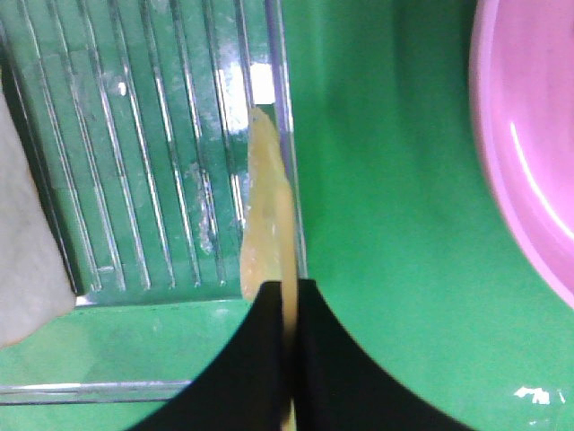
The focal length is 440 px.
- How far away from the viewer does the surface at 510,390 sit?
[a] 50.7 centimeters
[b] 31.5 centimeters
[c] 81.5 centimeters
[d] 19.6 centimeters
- d
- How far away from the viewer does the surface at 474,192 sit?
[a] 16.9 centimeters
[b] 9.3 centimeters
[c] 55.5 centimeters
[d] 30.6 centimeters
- a
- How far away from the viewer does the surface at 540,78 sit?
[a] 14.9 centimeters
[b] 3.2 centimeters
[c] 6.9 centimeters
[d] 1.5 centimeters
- a
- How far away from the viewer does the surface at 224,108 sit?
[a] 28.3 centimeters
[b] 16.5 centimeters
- b
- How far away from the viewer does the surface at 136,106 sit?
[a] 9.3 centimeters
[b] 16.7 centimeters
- b
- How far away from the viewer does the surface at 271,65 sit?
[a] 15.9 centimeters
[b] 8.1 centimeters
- a
